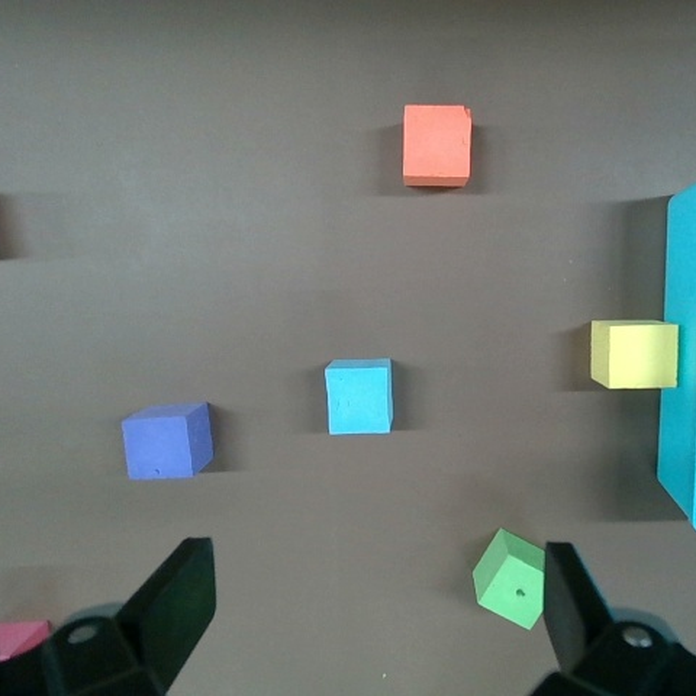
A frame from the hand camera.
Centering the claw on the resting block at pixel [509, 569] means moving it 101 millimetres right and 197 millimetres down.
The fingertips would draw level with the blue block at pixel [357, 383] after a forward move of 361 millimetres.
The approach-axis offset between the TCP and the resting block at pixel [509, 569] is 362 millimetres.
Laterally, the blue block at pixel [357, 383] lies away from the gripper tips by 45 millimetres left.
